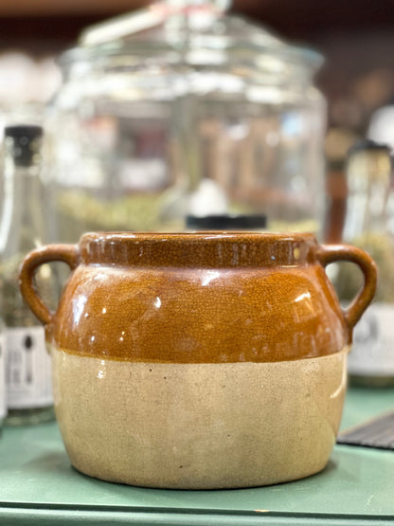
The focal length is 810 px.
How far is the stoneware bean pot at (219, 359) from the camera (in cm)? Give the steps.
Edges: (20, 288), (376, 288)
Actual size ~ 20.0 cm
Apparent size = 376 - 20 = 356 px
Depth = focal length * actual size / apparent size = 810 * 20.0 / 356 = 45.5 cm
